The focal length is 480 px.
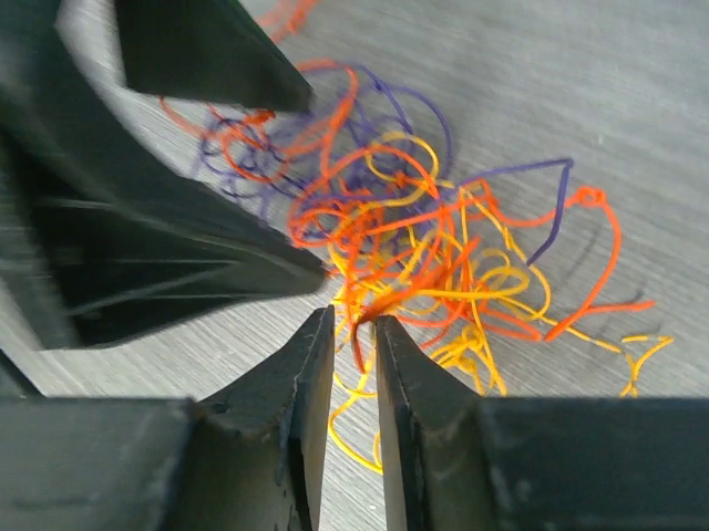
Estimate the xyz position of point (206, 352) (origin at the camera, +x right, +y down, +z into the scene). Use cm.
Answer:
(-9.0, 5.3, 29.1)

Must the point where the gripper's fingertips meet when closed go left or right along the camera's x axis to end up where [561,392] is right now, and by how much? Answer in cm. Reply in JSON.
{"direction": "right", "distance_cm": 9.1}

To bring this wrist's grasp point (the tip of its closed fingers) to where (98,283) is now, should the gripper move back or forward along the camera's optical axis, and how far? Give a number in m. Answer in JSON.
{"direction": "back", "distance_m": 0.022}

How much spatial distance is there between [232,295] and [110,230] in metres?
0.047

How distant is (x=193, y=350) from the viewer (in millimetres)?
295

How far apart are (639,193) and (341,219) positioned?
0.449 ft

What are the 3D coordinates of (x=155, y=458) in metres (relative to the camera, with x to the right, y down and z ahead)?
(-0.013, 0.013, 0.032)

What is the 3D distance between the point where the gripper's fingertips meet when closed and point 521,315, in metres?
0.100

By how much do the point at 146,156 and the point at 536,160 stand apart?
16.9 centimetres

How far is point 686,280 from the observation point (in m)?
0.189

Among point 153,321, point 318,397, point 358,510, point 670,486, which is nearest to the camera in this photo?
point 670,486

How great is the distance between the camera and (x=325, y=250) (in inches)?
10.09

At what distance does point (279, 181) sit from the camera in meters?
0.269

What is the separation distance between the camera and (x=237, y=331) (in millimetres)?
281

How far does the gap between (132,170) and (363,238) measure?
0.505 feet

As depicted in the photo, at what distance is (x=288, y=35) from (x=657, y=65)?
18.4 cm

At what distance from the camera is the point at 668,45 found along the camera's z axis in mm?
192

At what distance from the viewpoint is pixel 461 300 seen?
8.83 inches

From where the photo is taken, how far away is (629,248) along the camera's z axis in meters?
0.197

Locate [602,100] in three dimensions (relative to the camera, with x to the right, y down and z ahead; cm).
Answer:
(10.6, -7.1, 20.2)

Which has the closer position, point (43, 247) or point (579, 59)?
point (43, 247)

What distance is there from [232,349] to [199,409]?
0.258 meters

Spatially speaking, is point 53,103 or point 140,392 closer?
point 53,103

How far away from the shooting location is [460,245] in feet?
0.744

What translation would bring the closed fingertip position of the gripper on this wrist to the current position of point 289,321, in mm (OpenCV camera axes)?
(-35, 14, 117)

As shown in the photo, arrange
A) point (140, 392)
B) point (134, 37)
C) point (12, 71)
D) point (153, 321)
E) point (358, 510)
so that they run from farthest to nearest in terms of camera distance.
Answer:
point (140, 392) → point (358, 510) → point (134, 37) → point (153, 321) → point (12, 71)

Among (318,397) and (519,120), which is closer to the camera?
(318,397)
